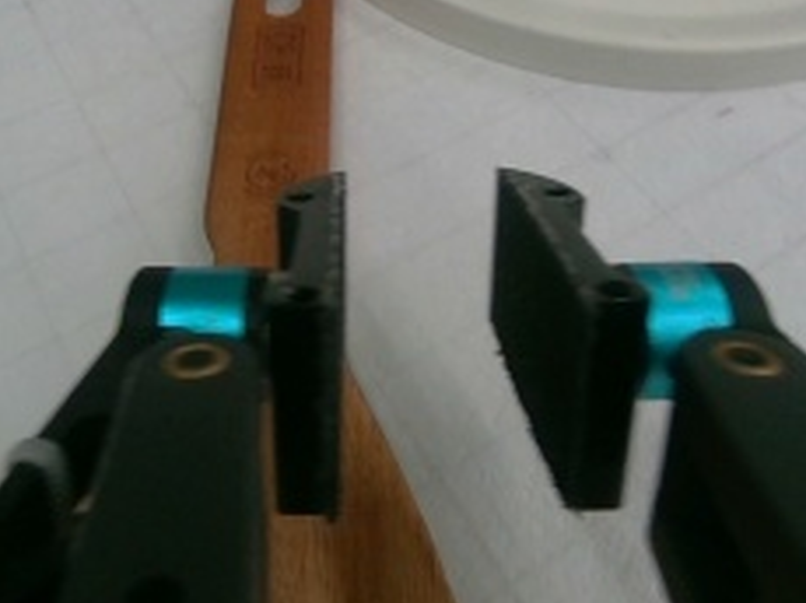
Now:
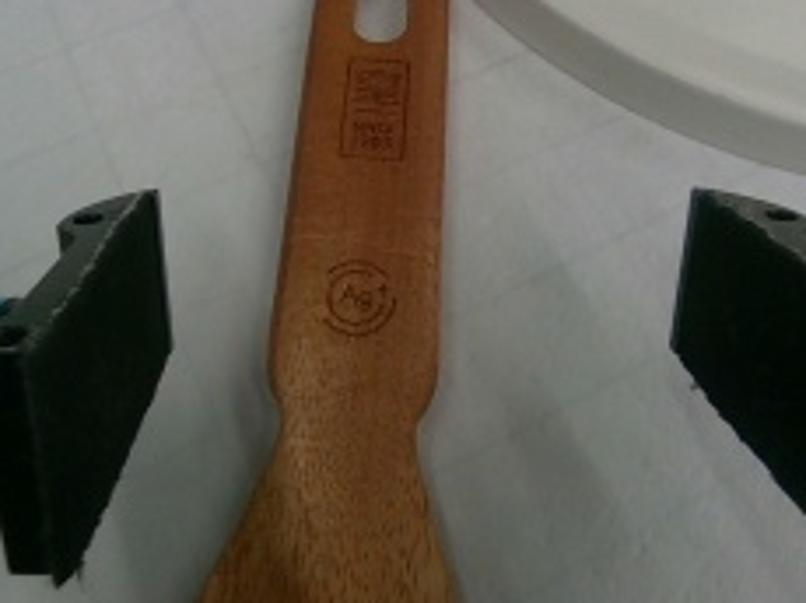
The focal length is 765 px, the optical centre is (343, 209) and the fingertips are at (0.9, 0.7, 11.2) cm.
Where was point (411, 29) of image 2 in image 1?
[305, 8]
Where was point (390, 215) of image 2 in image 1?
[291, 120]
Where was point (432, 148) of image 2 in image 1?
[321, 78]
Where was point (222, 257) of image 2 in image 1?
[170, 170]
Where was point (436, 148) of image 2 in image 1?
[324, 80]
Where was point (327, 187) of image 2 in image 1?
[244, 108]
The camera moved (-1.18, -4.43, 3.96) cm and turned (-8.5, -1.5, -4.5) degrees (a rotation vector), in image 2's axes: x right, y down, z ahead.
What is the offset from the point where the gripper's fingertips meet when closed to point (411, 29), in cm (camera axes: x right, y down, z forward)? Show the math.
Match in image 1: (305, 8)
Lens distortion: small
Without the rotation = (305, 8) rotated by (8.5, 1.5, 4.5) degrees = (345, -121)
Parallax in y = -121 - 29 = -150 px
Pixels from centre = -121 - 209 = -330 px
Depth = (focal length * move down - pixels from centre * move ahead) / parallax = (765 * (-4.43) - (-330) * 3.96) / (-150) = (-3388.95 - (-1306.8)) / (-150) = -2082.15 / (-150) = 13.9 cm
Right of the camera = (x - centre x) * depth / focal length = (411 - 343) * 13.9 / 765 = 1.2 cm
Down from the camera = (y - centre y) * depth / focal length = (29 - 209) * 13.9 / 765 = -3.3 cm
From the fingertips = (right, down, depth) - fingertips = (1.2, -3.3, 13.9) - (0.9, 0.7, 11.2) = (0.3, -4.0, 2.7) cm
Between the fingers? no
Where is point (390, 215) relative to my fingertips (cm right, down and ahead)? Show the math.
Match in image 1: (291, 120)
Lens distortion: small
Without the rotation = (291, 120) rotated by (8.5, 1.5, 4.5) degrees = (322, -1)
Parallax in y = -1 - 215 = -216 px
Pixels from centre = -1 - 209 = -210 px
Depth = (focal length * move down - pixels from centre * move ahead) / parallax = (765 * (-4.43) - (-210) * 3.96) / (-216) = (-3388.95 - (-831.6)) / (-216) = -2557.35 / (-216) = 11.8 cm
Right of the camera = (x - centre x) * depth / focal length = (390 - 343) * 11.8 / 765 = 0.7 cm
Down from the camera = (y - centre y) * depth / focal length = (215 - 209) * 11.8 / 765 = 0.1 cm
From the fingertips = (right, down, depth) - fingertips = (0.7, 0.1, 11.8) - (0.9, 0.7, 11.2) = (-0.2, -0.6, 0.6) cm
Between the fingers? maybe
